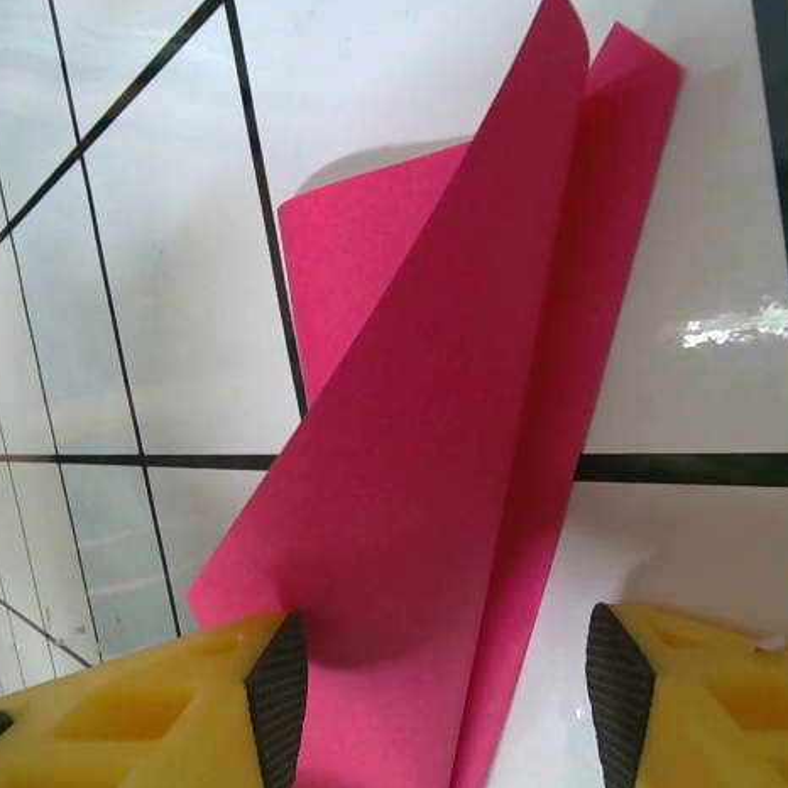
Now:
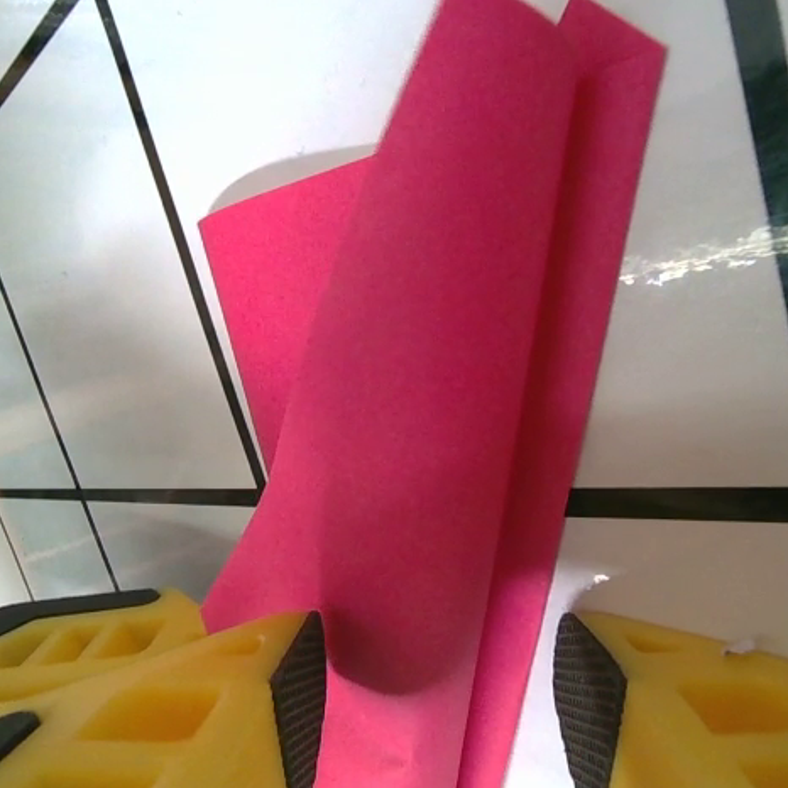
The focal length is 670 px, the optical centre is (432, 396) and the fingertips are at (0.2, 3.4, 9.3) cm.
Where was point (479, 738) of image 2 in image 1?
[480, 702]
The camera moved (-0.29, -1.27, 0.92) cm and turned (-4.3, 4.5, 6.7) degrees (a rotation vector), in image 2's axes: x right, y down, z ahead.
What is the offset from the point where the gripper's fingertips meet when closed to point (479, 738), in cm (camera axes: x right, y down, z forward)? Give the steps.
Same point in image 1: (480, 702)
Lens distortion: small
With the camera's turn undone = (480, 702) rotated by (4.3, -4.5, -6.7) degrees = (458, 638)
Disparity in y = 638 - 738 = -100 px
Pixels from centre = 638 - 396 = 242 px
Depth = (focal length · move down - pixels from centre · move ahead) / disparity = (670 · (-1.27) - 242 · 0.92) / (-100) = (-850.9 - 222.64) / (-100) = -1073.54 / (-100) = 10.7 cm
Right of the camera = (x - centre x) · depth / focal length = (479 - 432) · 10.7 / 670 = 0.8 cm
Down from the camera = (y - centre y) · depth / focal length = (738 - 396) · 10.7 / 670 = 5.5 cm
From the fingertips = (right, down, depth) - fingertips = (0.8, 5.5, 10.7) - (0.2, 3.4, 9.3) = (0.6, 2.1, 1.4) cm
Between the fingers? no
